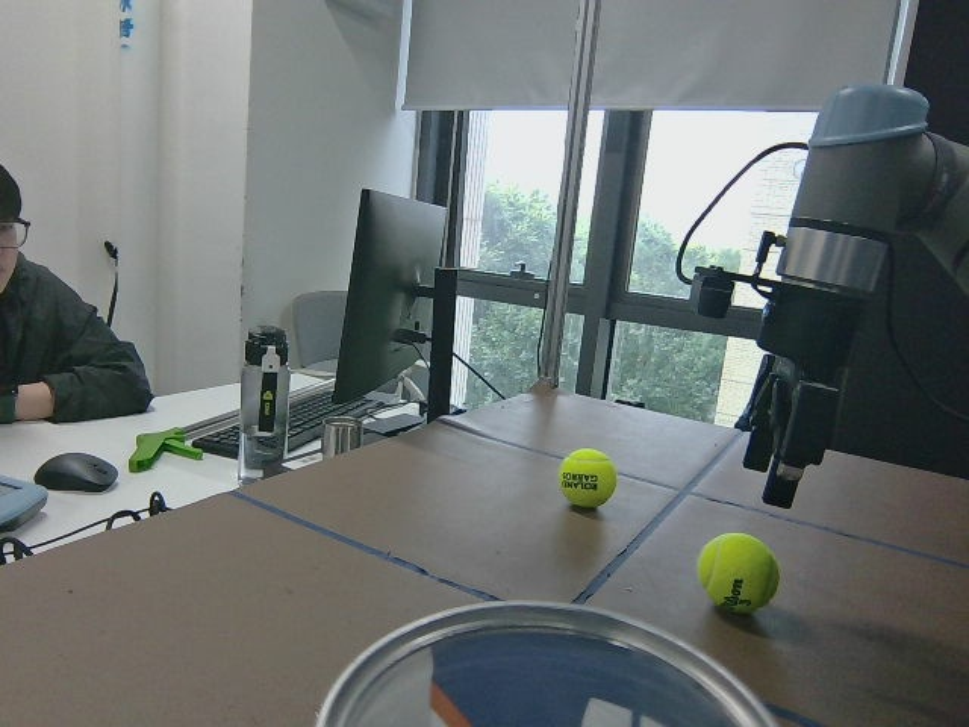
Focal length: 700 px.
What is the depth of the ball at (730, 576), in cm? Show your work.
Real size: about 6.5 cm
Edge pixels: (707, 592), (770, 550)
Size in the image = sqrt((770 - 707)^2 + (592 - 550)^2) = 76 px
Distance from the camera = focal length * real size / size in the image = 700 * 6.5 / 76 = 59.9 cm
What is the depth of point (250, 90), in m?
2.179
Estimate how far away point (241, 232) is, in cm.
225.4
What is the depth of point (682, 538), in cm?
76.5
